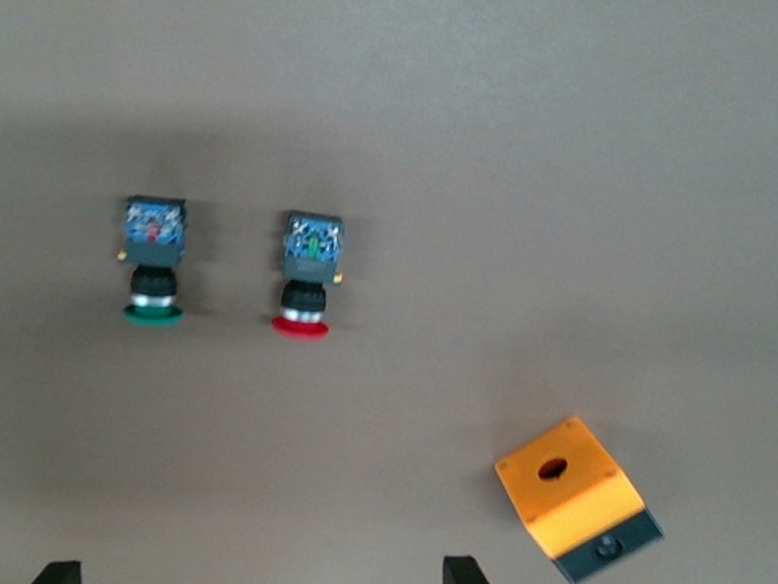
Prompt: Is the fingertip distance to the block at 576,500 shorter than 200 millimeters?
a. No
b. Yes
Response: a.

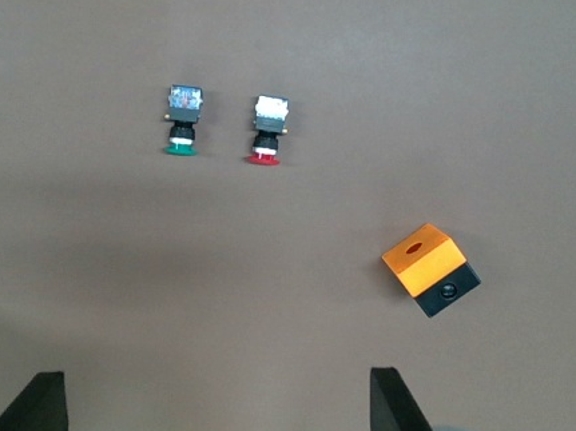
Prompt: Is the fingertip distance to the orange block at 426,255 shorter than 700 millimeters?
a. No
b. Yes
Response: b.

